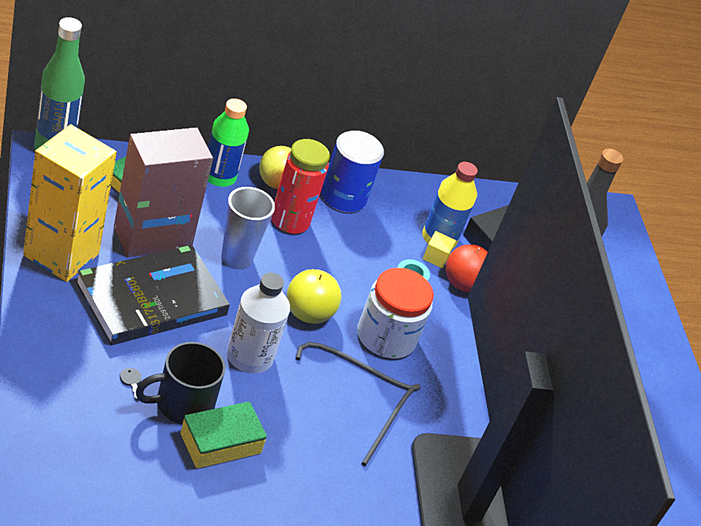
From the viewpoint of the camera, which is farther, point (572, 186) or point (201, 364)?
point (201, 364)

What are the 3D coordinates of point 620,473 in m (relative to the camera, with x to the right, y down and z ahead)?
(0.272, 0.213, 1.399)

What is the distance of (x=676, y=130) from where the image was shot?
407.9 centimetres

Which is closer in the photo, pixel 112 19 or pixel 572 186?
pixel 572 186

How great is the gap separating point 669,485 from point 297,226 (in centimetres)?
89.4

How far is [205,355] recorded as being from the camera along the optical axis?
5.894 feet

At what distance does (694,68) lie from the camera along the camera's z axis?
4.34 m

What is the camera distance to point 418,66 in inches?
98.82

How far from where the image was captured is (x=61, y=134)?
1.82 meters

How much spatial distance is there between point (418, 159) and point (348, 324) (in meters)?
0.76

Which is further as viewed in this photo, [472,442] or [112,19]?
[112,19]

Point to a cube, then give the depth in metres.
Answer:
[439, 249], 2.091 metres

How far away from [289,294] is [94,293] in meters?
0.27

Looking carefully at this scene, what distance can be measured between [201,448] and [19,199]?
0.52 m

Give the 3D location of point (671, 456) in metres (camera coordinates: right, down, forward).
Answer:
(0.453, 0.274, 1.956)

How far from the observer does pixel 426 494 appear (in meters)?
1.79

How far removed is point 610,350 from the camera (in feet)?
4.79

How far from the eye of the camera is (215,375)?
1.80 meters
